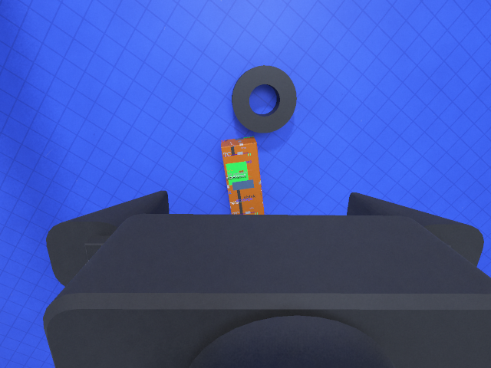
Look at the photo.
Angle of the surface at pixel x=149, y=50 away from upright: 90 deg
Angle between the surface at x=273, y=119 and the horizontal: 0 deg
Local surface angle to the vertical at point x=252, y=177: 90 deg
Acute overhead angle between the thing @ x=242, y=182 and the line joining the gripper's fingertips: 82 deg
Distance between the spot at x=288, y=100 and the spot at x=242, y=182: 9.9 centimetres
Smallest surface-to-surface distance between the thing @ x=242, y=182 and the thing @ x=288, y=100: 0.8 centimetres
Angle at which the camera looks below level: 69 deg
